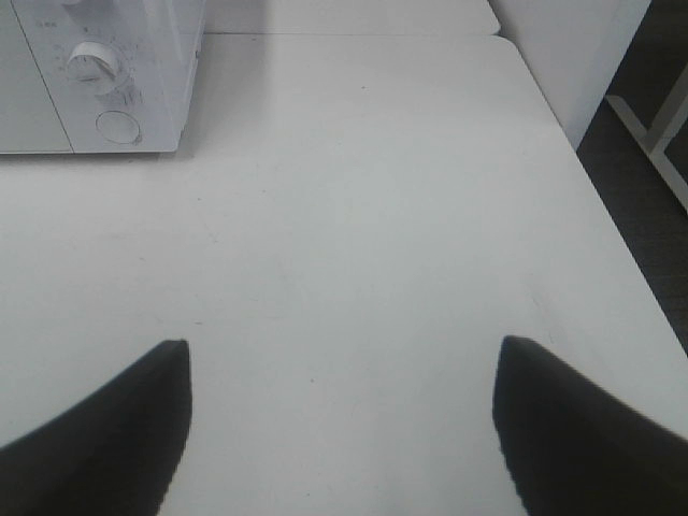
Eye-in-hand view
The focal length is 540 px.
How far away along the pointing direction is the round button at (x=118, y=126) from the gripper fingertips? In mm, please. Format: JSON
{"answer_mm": 381}

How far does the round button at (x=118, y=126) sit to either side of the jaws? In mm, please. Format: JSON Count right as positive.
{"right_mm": -190}

